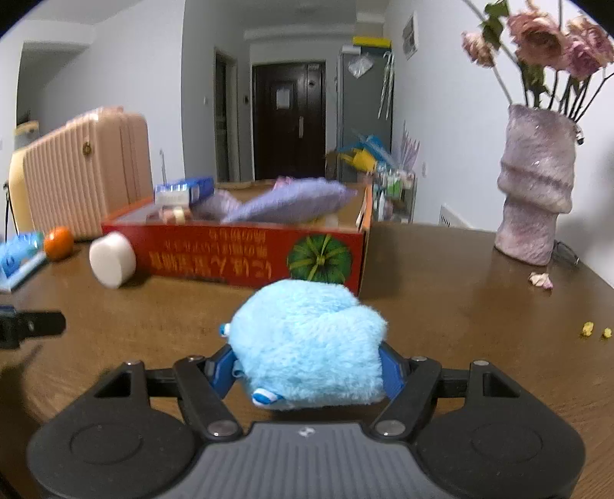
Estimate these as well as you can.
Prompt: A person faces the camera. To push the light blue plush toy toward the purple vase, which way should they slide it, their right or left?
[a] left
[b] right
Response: [a] left

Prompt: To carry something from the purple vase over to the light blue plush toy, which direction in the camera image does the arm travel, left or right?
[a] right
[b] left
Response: [b] left

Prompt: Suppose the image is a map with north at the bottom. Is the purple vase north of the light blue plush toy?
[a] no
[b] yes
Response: [a] no

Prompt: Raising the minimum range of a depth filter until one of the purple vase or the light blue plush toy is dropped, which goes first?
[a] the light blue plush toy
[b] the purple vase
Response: [a] the light blue plush toy

